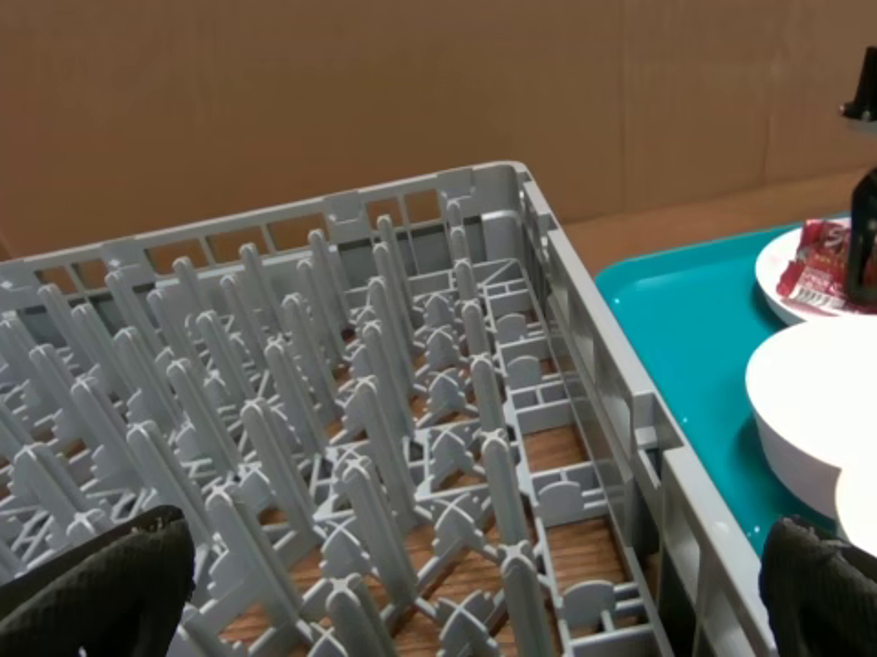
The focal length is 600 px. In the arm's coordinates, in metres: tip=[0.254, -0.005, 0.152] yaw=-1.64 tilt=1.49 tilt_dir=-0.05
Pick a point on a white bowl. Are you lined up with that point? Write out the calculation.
White bowl: at (870, 385)
Spot straight below the gripper: below the image
Offset right in the image ~ 0.179 m
Offset up in the image ~ 0.180 m
Image right, in the arm's axes = (cos(yaw), sin(yaw)) = (cos(-1.64), sin(-1.64)) = (-0.069, -0.998)
Image up, in the arm's axes = (-sin(yaw), cos(yaw)) = (0.998, -0.069)
Move = offset right * image right + offset up * image up = 0.179 * (-0.069, -0.998) + 0.180 * (0.998, -0.069) = (0.167, -0.191) m
Target = tip + move = (0.254, -0.005) + (0.167, -0.191) = (0.421, -0.196) m
Distance to move = sqrt(0.167**2 + (-0.191)**2) = 0.254 m
Lined up (within 0.02 m)? 0.254 >= 0.02, so no
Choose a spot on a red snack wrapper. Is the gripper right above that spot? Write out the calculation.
Red snack wrapper: at (810, 282)
Spot straight below the gripper: below the image
Offset right in the image ~ 0.198 m
Offset up in the image ~ 0.288 m
Image right, in the arm's axes = (cos(yaw), sin(yaw)) = (cos(-1.64), sin(-1.64)) = (-0.069, -0.998)
Image up, in the arm's axes = (-sin(yaw), cos(yaw)) = (0.998, -0.069)
Move = offset right * image right + offset up * image up = 0.198 * (-0.069, -0.998) + 0.288 * (0.998, -0.069) = (0.274, -0.217) m
Target = tip + move = (0.254, -0.005) + (0.274, -0.217) = (0.528, -0.222) m
Distance to move = sqrt(0.274**2 + (-0.217)**2) = 0.350 m
Lined up (within 0.02 m)? 0.350 >= 0.02, so no
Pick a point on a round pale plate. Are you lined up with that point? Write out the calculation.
Round pale plate: at (780, 255)
Spot straight below the gripper: below the image
Offset right in the image ~ 0.200 m
Offset up in the image ~ 0.339 m
Image right, in the arm's axes = (cos(yaw), sin(yaw)) = (cos(-1.64), sin(-1.64)) = (-0.069, -0.998)
Image up, in the arm's axes = (-sin(yaw), cos(yaw)) = (0.998, -0.069)
Move = offset right * image right + offset up * image up = 0.200 * (-0.069, -0.998) + 0.339 * (0.998, -0.069) = (0.325, -0.223) m
Target = tip + move = (0.254, -0.005) + (0.325, -0.223) = (0.579, -0.228) m
Distance to move = sqrt(0.325**2 + (-0.223)**2) = 0.394 m
Lined up (within 0.02 m)? 0.394 >= 0.02, so no
